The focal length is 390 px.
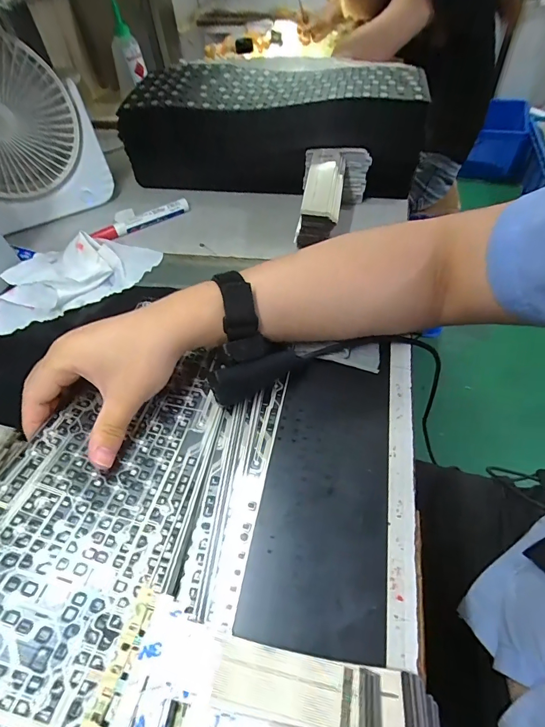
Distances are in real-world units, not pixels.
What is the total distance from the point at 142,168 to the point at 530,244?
19.75 inches

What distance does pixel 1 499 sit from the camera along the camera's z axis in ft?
0.791

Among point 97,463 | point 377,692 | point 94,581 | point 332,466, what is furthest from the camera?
point 332,466

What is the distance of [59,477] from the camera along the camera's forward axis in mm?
263

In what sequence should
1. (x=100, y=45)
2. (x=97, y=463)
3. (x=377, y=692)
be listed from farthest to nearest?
1. (x=100, y=45)
2. (x=97, y=463)
3. (x=377, y=692)

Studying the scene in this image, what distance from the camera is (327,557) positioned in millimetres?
247

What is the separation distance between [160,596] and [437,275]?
0.293 meters

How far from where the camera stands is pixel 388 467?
0.922ft

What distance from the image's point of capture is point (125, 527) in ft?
0.815

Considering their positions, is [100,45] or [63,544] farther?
[100,45]

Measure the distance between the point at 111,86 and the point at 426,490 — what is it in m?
1.039

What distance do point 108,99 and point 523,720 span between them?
120.1cm

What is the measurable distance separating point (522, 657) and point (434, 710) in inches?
7.13

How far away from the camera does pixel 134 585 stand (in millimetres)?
226

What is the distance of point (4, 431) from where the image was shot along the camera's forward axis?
302mm

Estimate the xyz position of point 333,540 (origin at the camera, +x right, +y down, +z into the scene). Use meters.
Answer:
(0.040, 0.116, 0.253)

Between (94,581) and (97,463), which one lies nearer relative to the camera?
(94,581)

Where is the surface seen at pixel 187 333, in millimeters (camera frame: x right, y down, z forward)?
(-64, -22, 287)

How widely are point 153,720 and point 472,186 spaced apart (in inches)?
101.73

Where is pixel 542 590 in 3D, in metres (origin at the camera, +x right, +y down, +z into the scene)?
(0.235, 0.198, 0.336)

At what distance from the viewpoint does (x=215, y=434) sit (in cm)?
29.9

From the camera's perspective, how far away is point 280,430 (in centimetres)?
30.6

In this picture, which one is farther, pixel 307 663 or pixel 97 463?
pixel 97 463
